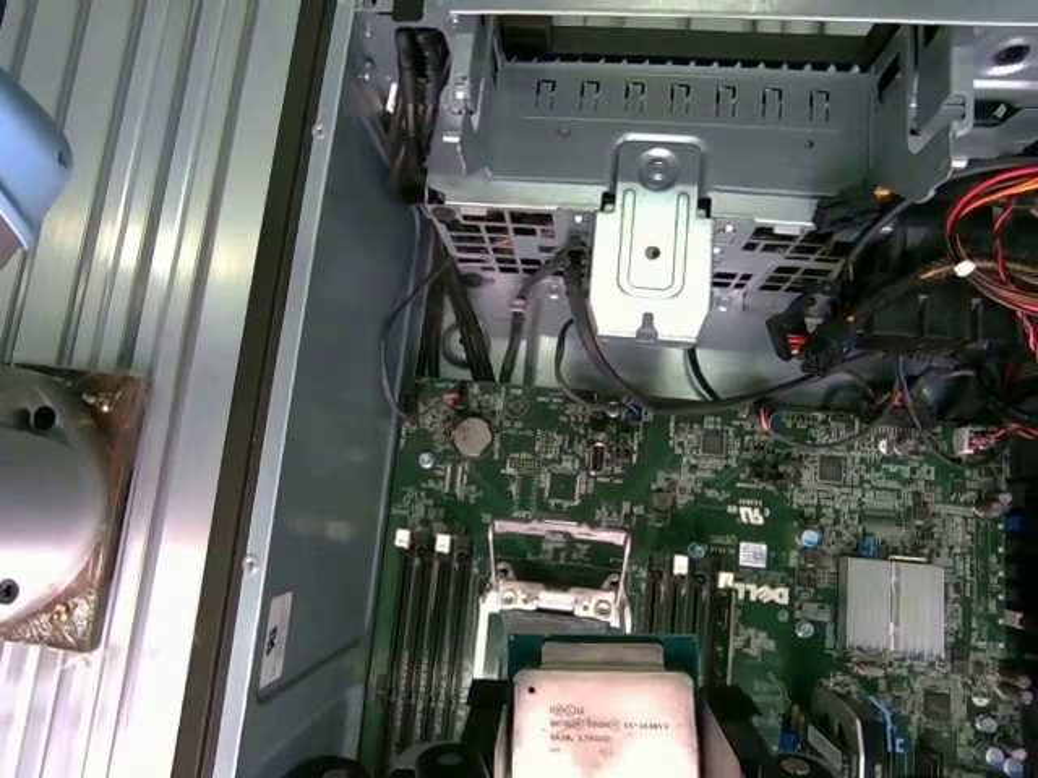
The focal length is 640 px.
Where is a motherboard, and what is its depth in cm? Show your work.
Location: (831, 574)
Opposite edges: (380, 577), (1003, 579)
Size in the image = sqrt((1003 - 380)^2 + (579 - 577)^2) = 623 px
Real size: about 30.4 cm
Depth = focal length * real size / size in the image = 640 * 30.4 / 623 = 31.2 cm
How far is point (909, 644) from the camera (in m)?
0.293
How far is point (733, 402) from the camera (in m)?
0.319
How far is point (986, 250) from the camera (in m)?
0.242
